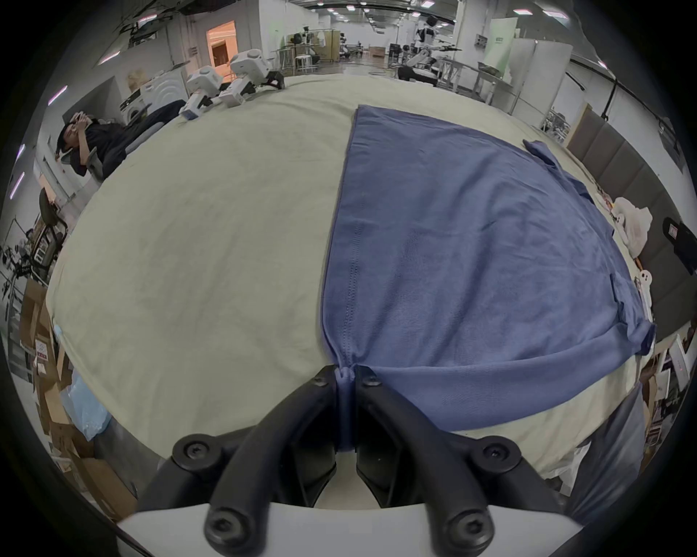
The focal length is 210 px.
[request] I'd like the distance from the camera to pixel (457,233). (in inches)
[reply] about 7 inches
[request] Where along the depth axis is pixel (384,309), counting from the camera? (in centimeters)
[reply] about 13 centimeters
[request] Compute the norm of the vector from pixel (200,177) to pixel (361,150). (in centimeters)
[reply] about 21 centimeters
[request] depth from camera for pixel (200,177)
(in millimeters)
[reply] about 204 millimeters
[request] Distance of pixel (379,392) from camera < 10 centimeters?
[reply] yes
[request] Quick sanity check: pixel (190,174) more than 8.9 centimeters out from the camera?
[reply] yes
